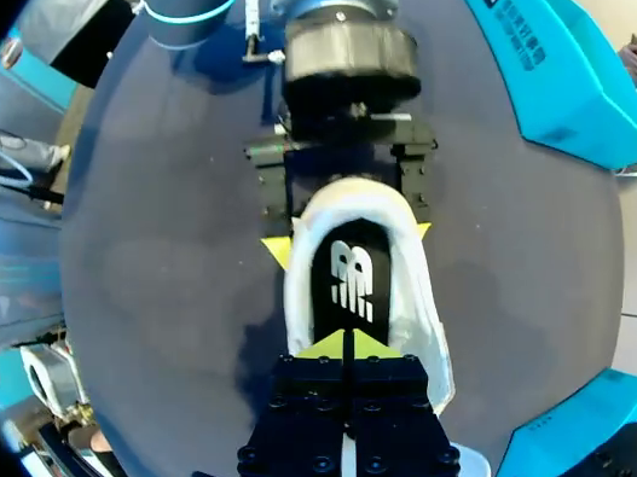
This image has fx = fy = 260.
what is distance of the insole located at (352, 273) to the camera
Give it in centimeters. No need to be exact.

Roughly 18 centimeters.

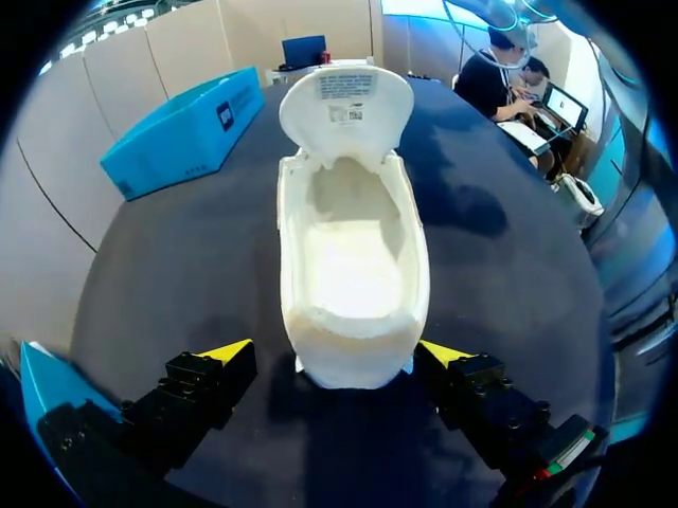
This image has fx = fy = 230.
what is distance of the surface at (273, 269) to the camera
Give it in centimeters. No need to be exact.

Roughly 22 centimeters.

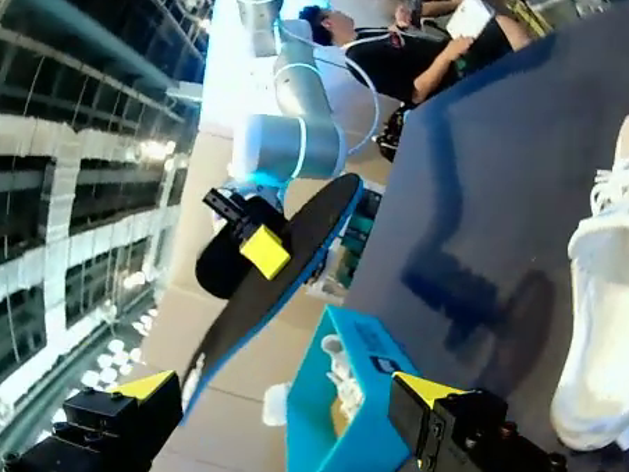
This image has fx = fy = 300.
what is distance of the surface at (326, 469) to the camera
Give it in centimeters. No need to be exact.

Roughly 34 centimeters.

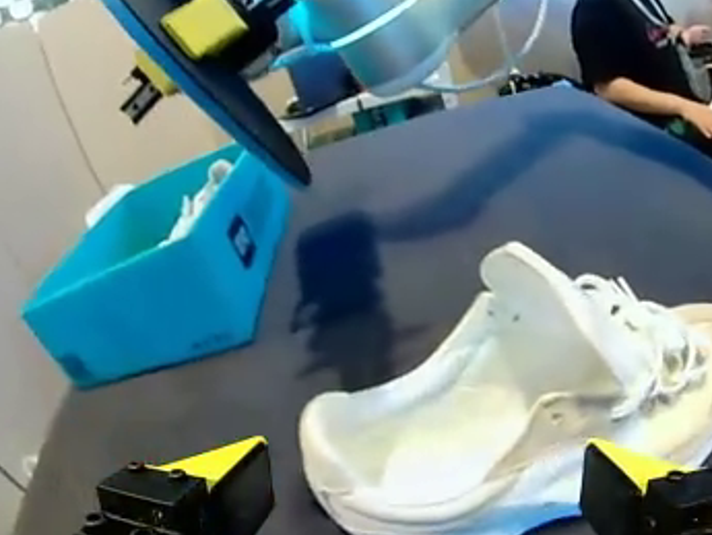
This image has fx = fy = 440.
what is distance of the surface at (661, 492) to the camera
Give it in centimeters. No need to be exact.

Roughly 6 centimeters.

